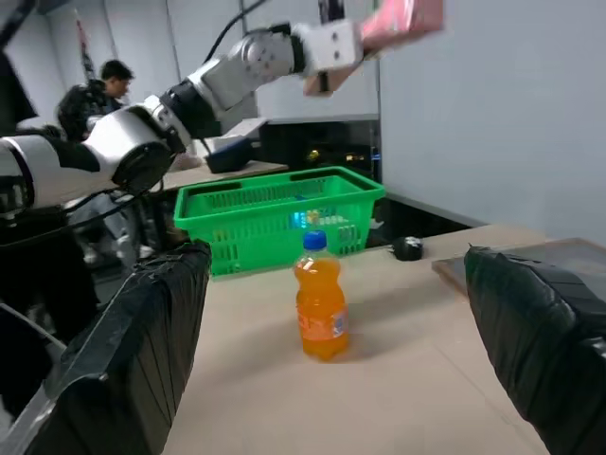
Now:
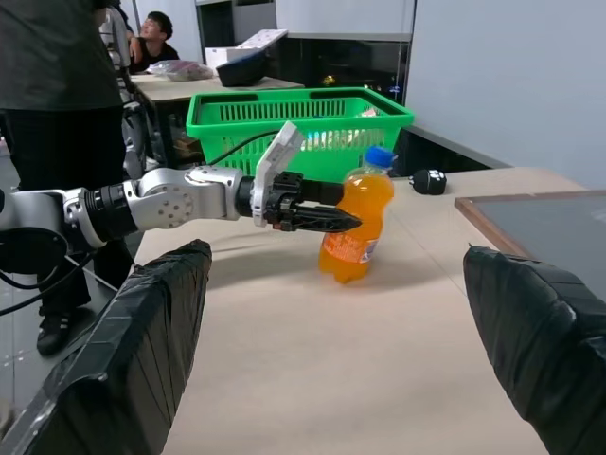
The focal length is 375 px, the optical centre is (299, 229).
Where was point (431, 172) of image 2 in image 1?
[407, 239]
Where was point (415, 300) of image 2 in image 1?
[401, 368]
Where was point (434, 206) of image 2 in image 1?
[413, 271]
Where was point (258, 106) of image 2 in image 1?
[242, 193]
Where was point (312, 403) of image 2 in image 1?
out of view
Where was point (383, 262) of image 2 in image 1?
[368, 332]
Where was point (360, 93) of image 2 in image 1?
[336, 171]
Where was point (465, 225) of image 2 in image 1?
[444, 287]
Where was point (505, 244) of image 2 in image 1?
hidden
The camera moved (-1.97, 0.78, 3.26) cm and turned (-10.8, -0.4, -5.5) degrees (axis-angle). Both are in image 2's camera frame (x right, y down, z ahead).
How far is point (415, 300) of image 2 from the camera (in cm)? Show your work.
In image 1: (401, 368)
Lens distortion: small
Corrected for the turn = (401, 368) rotated by (10.8, 0.4, 5.5) degrees = (389, 301)
Parallax in x = 389 − 415 = -26 px
Pixels from centre = 389 − 299 = 90 px
Depth = (focal length × move right − pixels from centre × move ahead) ÷ parallax = (375 × (-1.97) − 90 × 3.26) ÷ (-26) = (-738.75 − 293.4) ÷ (-26) = -1032.15 ÷ (-26) = 39.7 cm
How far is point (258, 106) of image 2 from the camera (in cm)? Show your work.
In image 1: (242, 193)
Lens distortion: small
Corrected for the turn = (242, 193) rotated by (10.8, 0.4, 5.5) degrees = (250, 114)
Parallax in x = 250 − 258 = -8 px, too small to triangulate
Estimated depth ≈ 79.9 cm
